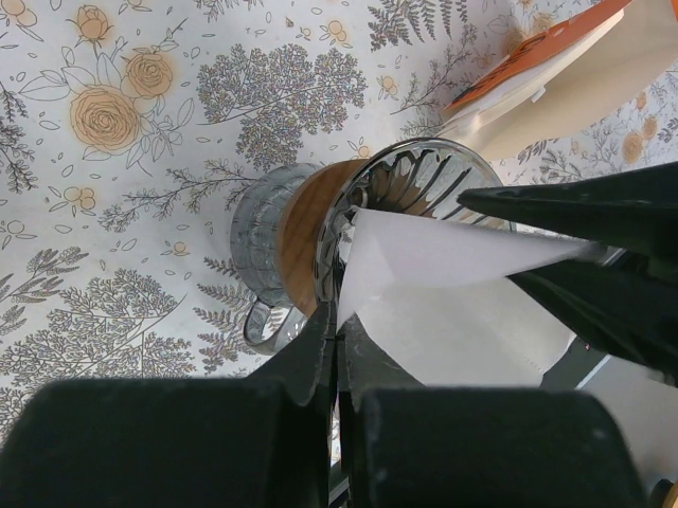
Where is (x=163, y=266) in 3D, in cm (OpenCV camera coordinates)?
(-12.4, 0.6, 28.8)

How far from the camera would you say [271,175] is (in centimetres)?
31.1

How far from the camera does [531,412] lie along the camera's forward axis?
0.107 feet

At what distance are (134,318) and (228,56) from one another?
193 mm

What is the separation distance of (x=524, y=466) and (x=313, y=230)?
19.3 centimetres

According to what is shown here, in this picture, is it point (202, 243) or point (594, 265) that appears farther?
point (202, 243)

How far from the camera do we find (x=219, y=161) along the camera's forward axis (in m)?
0.293

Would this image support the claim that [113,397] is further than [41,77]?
No

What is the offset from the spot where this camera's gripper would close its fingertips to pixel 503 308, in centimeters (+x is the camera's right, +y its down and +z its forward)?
(7.4, 0.3, 3.3)

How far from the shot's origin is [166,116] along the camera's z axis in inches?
10.79

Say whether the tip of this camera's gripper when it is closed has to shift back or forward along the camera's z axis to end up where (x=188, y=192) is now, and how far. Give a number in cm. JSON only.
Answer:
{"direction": "forward", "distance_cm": 13.8}

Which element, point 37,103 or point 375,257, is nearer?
point 375,257

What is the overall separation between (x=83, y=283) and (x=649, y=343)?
301mm

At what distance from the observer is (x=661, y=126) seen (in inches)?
20.48

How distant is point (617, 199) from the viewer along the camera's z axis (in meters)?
0.122

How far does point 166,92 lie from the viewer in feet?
0.892

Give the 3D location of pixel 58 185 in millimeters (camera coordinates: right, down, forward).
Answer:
(-175, -45, 254)

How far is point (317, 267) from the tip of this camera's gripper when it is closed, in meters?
0.022

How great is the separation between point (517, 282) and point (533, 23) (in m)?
0.360

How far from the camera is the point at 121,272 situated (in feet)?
0.907

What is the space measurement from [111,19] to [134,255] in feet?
0.486

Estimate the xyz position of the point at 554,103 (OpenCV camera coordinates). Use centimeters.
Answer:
(17.4, -12.6, 33.3)

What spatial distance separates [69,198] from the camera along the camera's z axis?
257 mm

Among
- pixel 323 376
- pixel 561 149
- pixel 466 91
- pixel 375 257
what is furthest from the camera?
pixel 561 149

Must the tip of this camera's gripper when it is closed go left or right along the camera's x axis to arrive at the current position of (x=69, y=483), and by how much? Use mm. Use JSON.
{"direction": "left", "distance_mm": 18}

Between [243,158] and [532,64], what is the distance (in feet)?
0.751

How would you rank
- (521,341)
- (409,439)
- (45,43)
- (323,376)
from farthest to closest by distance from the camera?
(45,43)
(521,341)
(323,376)
(409,439)
